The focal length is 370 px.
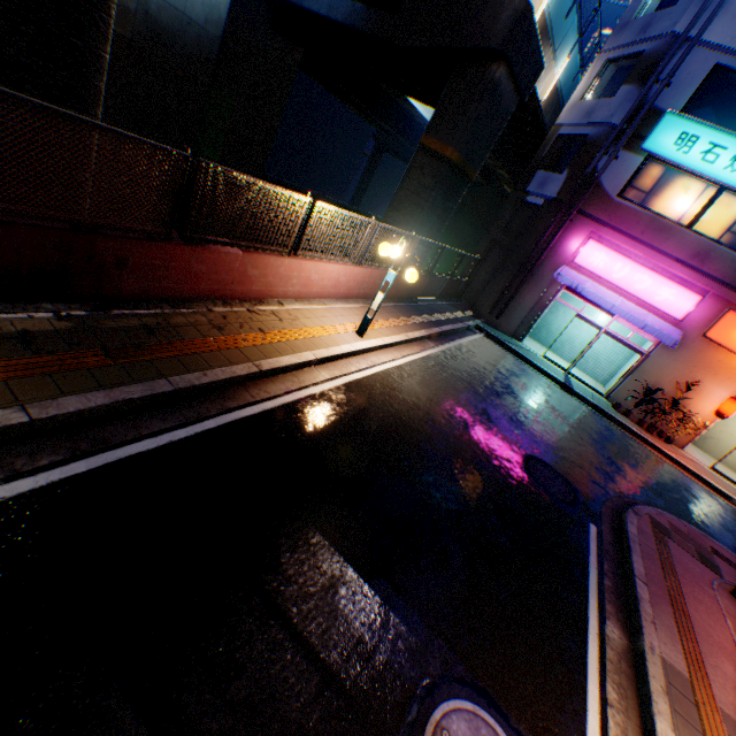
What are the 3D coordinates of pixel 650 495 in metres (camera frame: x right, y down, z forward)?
(7.53, 3.39, 9.82)

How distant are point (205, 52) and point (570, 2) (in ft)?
46.0

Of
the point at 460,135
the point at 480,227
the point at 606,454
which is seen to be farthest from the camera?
the point at 480,227

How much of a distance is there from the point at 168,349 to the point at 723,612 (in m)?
10.00

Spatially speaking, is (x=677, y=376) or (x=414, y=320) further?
(x=677, y=376)

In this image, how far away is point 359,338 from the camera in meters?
8.59

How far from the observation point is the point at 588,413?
13.7m

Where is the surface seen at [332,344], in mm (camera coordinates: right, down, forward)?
(-730, -491, 7664)

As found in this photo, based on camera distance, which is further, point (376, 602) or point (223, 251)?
point (223, 251)

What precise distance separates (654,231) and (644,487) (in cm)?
989

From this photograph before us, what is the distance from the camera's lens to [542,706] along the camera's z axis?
3.66m

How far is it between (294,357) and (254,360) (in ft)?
2.78

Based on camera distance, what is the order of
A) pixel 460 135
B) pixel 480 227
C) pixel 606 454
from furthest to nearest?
pixel 480 227
pixel 460 135
pixel 606 454

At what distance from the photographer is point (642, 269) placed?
14461 millimetres

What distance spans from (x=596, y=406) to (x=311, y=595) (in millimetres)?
14528

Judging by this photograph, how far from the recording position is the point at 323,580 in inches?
144

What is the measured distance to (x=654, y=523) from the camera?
26.0ft

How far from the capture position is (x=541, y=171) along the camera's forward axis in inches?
671

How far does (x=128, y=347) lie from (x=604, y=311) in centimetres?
1717

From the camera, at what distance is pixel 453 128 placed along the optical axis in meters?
12.8

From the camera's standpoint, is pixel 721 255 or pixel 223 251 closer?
pixel 223 251

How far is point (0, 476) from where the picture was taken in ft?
10.1

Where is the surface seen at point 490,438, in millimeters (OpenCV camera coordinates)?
(2676, 1545, 8039)
